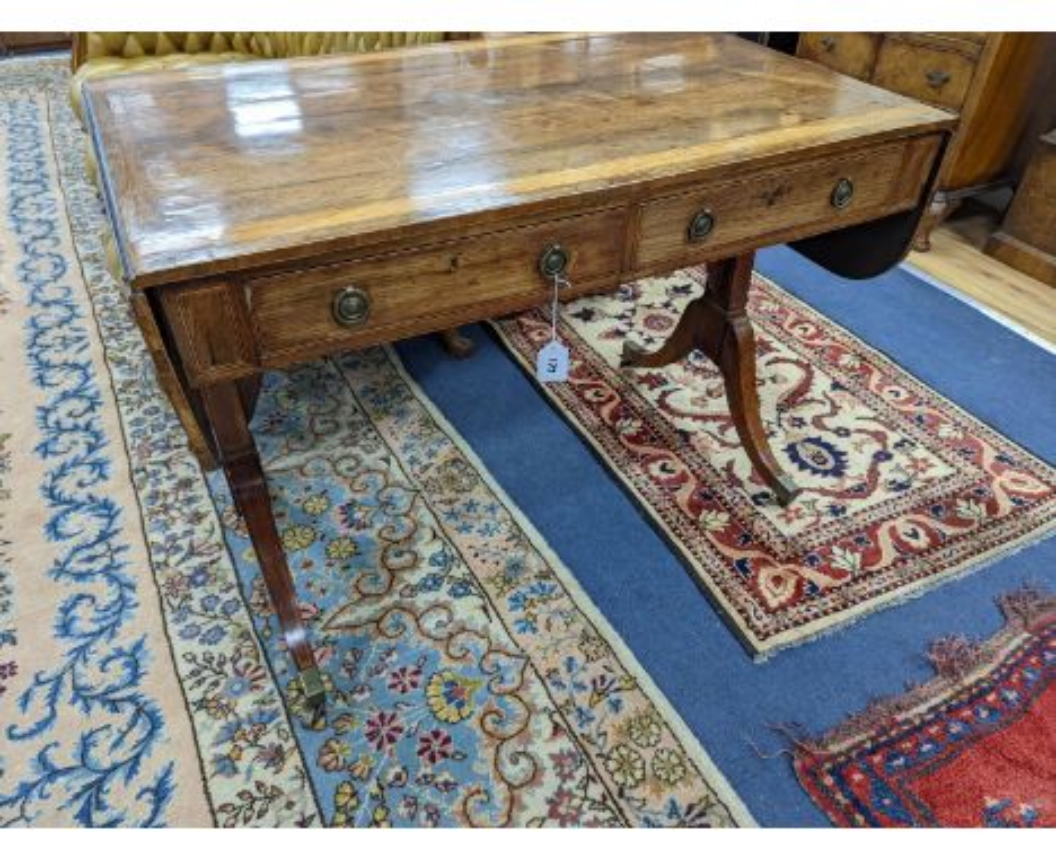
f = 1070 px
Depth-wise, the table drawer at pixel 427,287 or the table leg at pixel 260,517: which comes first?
The table drawer
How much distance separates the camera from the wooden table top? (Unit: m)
1.20 m
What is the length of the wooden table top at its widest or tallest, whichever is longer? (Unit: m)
0.95 m
